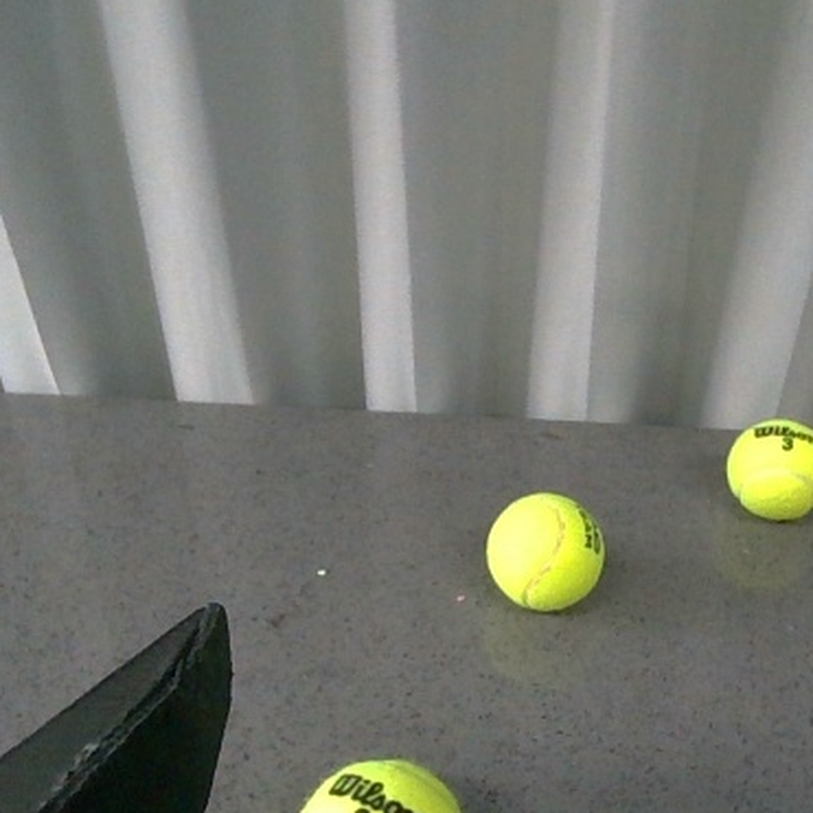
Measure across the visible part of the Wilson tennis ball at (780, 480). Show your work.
Actual size ≈ 6.8 cm
Endpoints: (780, 419), (780, 520)
Size in the image = 520 − 419 = 101 px
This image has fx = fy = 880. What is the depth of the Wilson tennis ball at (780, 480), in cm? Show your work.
Distance = focal length × actual size / size in the image = 880 × 6.8 / 101 = 59.2 cm
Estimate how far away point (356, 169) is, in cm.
61.4
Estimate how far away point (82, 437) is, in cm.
65.0
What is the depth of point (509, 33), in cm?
57.1
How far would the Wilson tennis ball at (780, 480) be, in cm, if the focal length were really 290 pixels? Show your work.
Distance = focal length × actual size / size in the image = 290 × 6.8 / 101 = 19.5 cm
